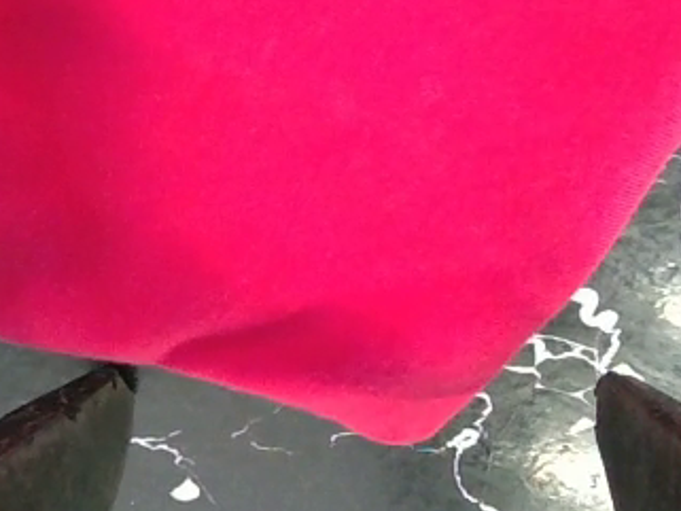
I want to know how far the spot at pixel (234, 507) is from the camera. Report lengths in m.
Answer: It's about 0.172 m away.
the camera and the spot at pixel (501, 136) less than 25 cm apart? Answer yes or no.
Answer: yes
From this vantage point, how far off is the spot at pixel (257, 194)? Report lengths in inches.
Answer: Estimated at 4.6 in.
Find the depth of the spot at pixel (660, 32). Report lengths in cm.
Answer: Its depth is about 11.4 cm.
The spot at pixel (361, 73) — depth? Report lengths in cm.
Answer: Estimated at 11.4 cm.
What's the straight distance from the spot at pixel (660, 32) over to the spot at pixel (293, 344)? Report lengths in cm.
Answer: 7.0 cm
